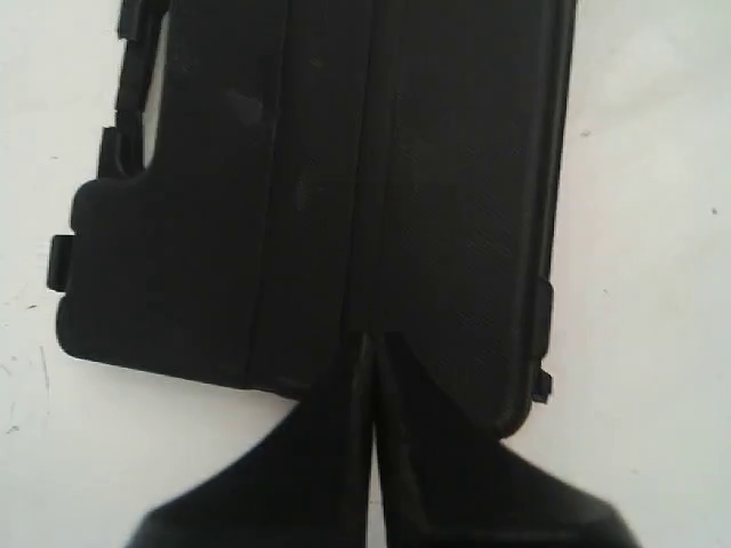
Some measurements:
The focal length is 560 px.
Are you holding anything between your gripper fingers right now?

No object can be seen held between my fingers, which look closed together over the lower edge of the black case.

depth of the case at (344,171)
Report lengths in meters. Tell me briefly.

0.238 m, roughly.

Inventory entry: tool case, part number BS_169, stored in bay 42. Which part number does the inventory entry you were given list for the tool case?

The inventory entry lists the part number BS_169.

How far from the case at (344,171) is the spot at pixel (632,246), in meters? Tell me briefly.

About 0.136 m, straight-line.

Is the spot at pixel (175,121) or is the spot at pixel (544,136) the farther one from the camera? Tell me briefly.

Looks like the spot at pixel (175,121).

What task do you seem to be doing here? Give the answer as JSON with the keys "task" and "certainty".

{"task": "approaching or handling a black case, exact goal unclear", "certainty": "low"}

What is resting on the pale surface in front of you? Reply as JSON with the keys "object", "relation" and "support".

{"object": "black plastic case with a handle", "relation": "on", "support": "white surface"}

